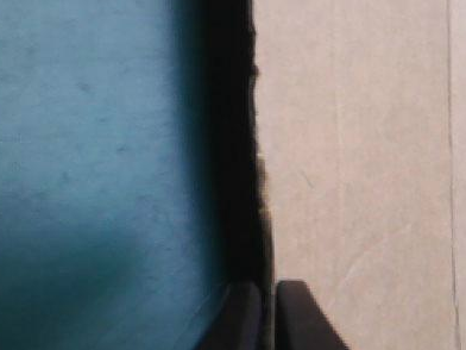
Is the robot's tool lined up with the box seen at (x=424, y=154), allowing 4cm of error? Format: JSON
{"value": false}
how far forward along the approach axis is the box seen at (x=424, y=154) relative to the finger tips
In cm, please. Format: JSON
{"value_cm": 10.7}
